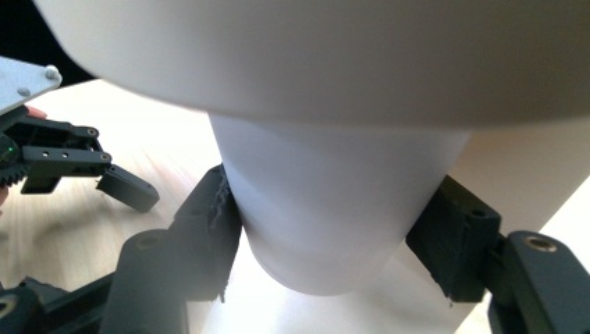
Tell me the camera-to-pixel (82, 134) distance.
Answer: That's 0.212m.
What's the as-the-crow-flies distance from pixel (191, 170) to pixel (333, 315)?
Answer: Best guess: 0.176m.
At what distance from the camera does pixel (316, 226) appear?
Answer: 0.066m from the camera.
